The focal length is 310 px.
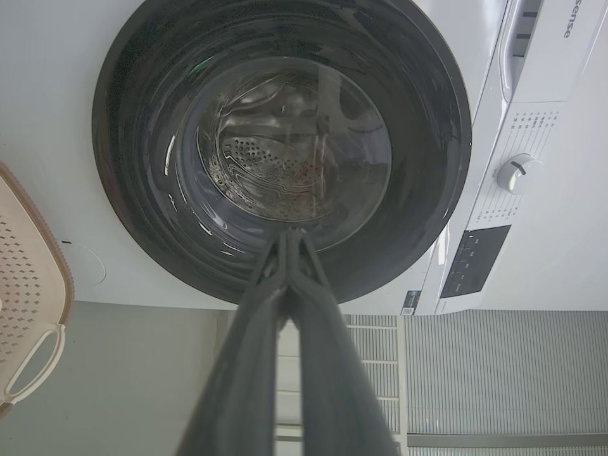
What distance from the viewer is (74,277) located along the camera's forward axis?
1.898ft

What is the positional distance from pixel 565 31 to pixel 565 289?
51.1 centimetres

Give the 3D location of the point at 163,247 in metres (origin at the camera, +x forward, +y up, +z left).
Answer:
(0.478, -0.030, 0.219)

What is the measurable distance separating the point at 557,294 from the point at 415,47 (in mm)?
615

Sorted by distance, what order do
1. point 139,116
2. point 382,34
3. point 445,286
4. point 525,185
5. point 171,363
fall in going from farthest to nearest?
point 171,363
point 445,286
point 525,185
point 139,116
point 382,34

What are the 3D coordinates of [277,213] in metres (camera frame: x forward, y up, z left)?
(0.542, 0.026, 0.048)

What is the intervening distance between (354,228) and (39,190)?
51.4cm

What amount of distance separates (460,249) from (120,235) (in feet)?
1.90

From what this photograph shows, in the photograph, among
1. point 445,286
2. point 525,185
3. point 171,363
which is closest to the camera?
point 525,185

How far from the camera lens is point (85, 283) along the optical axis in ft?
1.93

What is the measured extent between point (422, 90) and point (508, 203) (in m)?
0.26

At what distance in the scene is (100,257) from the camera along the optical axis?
54.8 cm

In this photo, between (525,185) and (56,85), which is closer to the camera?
(56,85)

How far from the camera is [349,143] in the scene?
1.480 feet

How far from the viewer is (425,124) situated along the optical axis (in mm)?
382

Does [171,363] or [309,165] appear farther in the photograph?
[171,363]

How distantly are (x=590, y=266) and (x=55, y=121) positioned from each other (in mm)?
959

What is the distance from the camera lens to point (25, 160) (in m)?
0.45

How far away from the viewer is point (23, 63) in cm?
37.3

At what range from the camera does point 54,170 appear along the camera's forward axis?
45.7cm

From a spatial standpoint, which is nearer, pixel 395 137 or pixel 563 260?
pixel 395 137

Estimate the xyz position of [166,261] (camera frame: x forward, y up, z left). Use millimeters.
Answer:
(490, -53, 220)

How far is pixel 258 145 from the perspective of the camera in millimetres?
482
